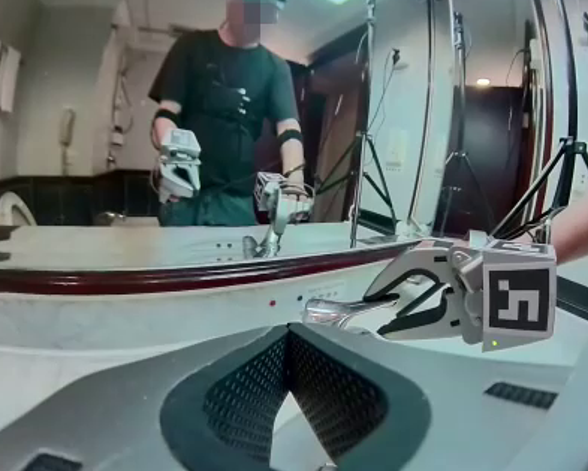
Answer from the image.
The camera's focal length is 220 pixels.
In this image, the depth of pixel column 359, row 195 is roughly 66.6 centimeters.
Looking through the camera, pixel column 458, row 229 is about 77.4 centimeters away.
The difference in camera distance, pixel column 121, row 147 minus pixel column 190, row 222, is 75.8 centimeters.
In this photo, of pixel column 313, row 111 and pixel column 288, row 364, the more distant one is pixel column 313, row 111.
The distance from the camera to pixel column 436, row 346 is 36.8 centimeters.
